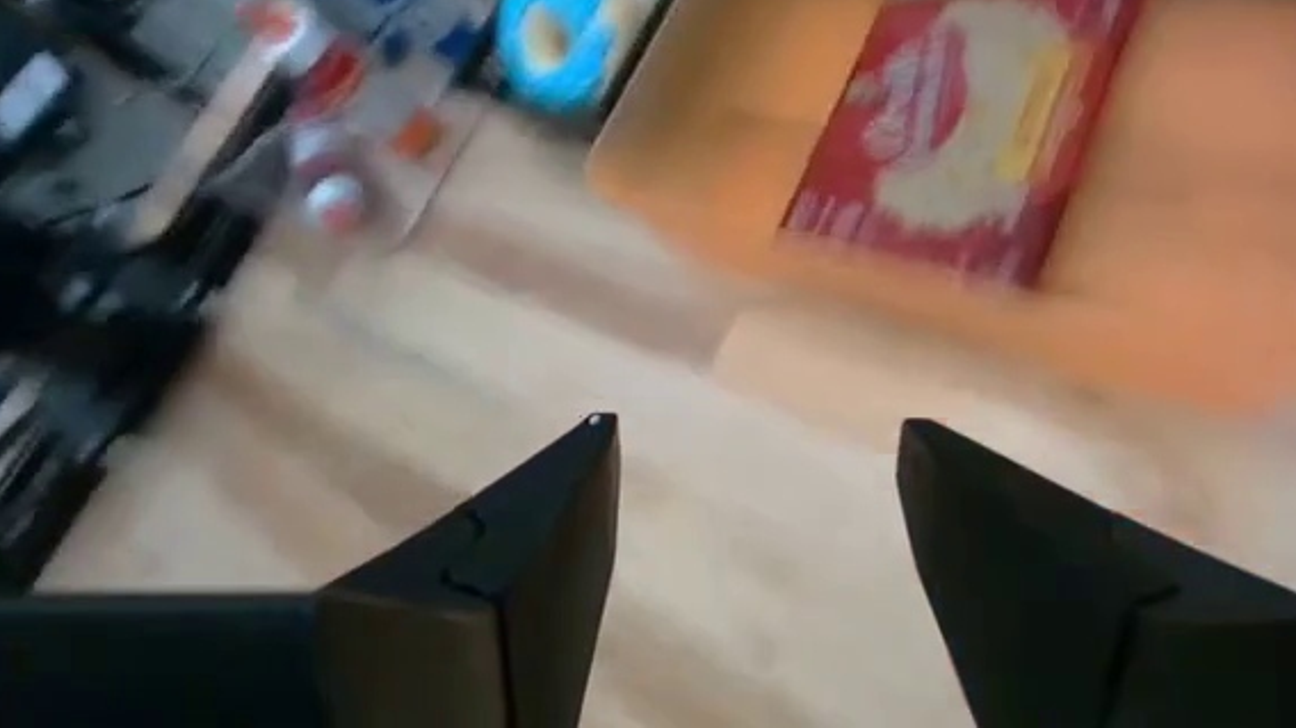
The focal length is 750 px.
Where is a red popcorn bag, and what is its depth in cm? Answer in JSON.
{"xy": [979, 101], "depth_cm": 29.9}
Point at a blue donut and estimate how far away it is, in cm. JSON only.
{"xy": [560, 26], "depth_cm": 35.1}
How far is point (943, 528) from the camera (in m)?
0.09
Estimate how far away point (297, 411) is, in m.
0.43
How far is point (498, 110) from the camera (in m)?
0.45
